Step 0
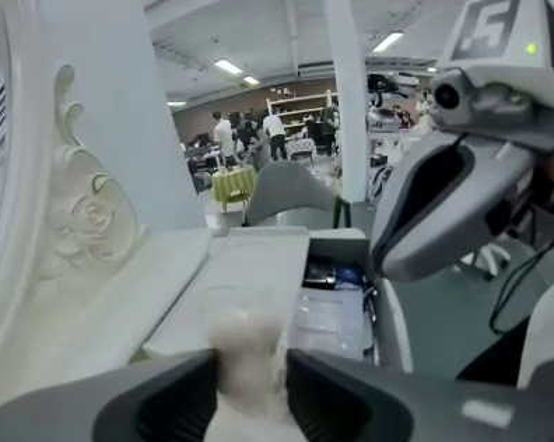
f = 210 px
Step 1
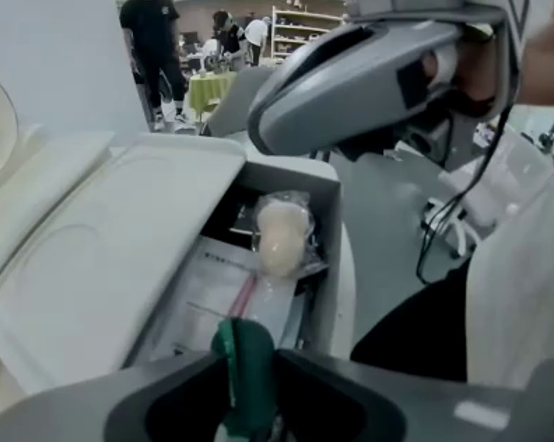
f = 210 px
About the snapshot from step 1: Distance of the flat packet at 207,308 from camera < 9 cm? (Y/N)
N
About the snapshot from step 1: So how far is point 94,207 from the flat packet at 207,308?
13.4 cm
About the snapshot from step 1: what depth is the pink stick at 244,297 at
15.4 cm
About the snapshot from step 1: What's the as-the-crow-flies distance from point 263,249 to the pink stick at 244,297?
4.1 cm
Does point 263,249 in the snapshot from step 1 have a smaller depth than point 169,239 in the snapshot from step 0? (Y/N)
Y
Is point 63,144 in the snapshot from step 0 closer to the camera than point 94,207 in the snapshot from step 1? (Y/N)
N
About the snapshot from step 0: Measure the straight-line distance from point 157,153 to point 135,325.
41.8 cm
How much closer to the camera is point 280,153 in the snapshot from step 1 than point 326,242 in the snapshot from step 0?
25.6 cm
